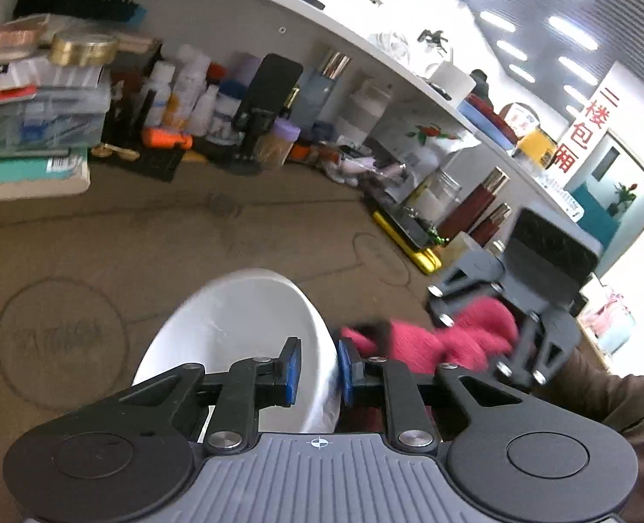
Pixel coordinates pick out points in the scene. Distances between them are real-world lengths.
- How far would I have to move to get from the spot at (x=434, y=475) to the spot at (x=239, y=421) in a straight line? Answer in a sentence.
- My estimate is 4.3 cm.
- How far would I have to move to get from the spot at (x=552, y=299) to the spot at (x=568, y=266) in a straight line? Answer in a sentence.
- My estimate is 2.9 cm.
- How far would I have to move to get from the spot at (x=102, y=95) to the spot at (x=507, y=328) in a straight line? Answer in a sentence.
- My estimate is 40.4 cm.
